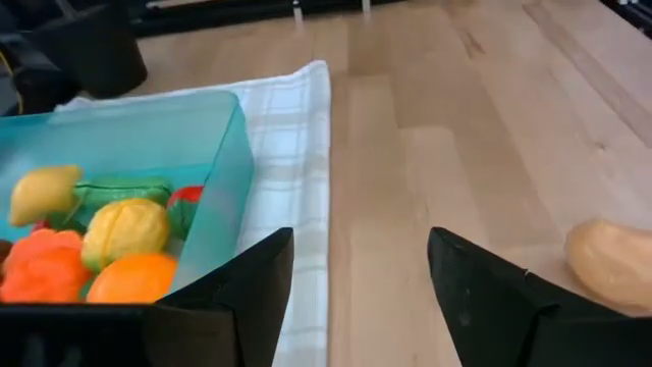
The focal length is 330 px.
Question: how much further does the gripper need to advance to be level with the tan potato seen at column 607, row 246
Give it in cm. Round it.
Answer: About 6 cm, forward only.

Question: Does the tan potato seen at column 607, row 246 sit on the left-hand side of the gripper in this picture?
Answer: Nope

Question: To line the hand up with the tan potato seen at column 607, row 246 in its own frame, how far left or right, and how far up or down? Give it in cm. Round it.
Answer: Move 14 cm to the right and 3 cm down.

